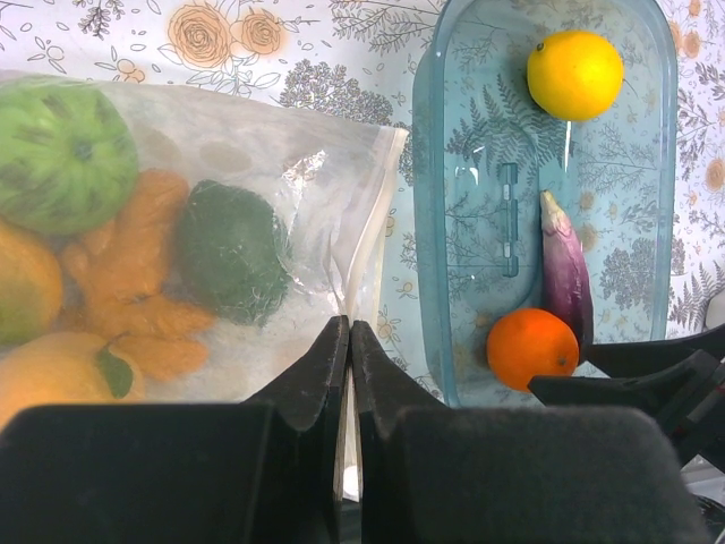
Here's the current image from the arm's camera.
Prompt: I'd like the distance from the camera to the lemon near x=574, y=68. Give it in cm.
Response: 35.0 cm

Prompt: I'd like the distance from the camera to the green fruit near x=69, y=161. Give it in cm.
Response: 23.4 cm

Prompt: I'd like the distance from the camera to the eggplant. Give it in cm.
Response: 41.0 cm

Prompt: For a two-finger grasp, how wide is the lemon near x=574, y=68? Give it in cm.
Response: 7.7 cm

